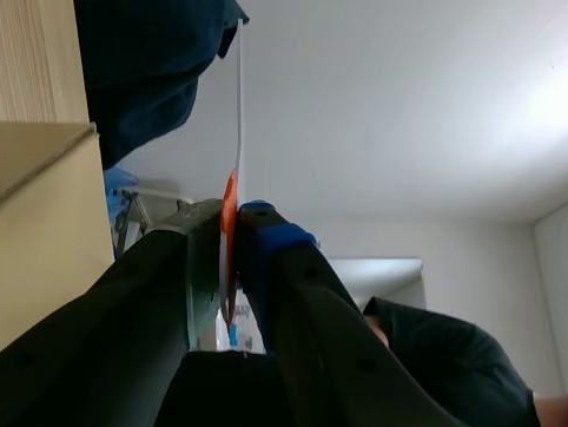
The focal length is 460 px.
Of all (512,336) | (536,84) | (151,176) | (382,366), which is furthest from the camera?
(512,336)

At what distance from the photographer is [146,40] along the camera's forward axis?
1.583 ft

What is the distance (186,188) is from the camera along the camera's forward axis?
7.119ft

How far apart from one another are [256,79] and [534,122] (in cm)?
96.8

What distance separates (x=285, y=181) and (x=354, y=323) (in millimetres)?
2028

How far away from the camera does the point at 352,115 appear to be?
1.585 metres

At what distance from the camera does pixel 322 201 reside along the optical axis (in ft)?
7.592

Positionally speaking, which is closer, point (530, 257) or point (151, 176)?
point (151, 176)

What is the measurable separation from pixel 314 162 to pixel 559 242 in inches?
53.58

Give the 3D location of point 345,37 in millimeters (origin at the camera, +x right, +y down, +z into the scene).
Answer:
(165, -473, 1229)

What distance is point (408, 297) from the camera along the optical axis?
265.5 cm

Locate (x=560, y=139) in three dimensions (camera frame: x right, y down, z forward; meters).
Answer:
(1.015, -0.271, 1.687)

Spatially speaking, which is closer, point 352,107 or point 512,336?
point 352,107

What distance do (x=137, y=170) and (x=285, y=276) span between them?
2.029 metres

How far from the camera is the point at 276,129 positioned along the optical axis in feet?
5.515

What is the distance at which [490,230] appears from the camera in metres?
2.535

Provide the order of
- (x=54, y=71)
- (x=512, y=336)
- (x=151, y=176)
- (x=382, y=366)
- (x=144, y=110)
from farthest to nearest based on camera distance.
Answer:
(x=512, y=336), (x=151, y=176), (x=144, y=110), (x=54, y=71), (x=382, y=366)

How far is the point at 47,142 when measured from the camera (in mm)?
168

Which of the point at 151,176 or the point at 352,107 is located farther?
the point at 151,176

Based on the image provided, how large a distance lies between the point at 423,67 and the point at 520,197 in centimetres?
117.6

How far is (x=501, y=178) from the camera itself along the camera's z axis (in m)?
2.024

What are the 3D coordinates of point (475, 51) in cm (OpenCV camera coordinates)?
(52.8, -44.7, 126.3)

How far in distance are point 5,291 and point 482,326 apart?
2.596m
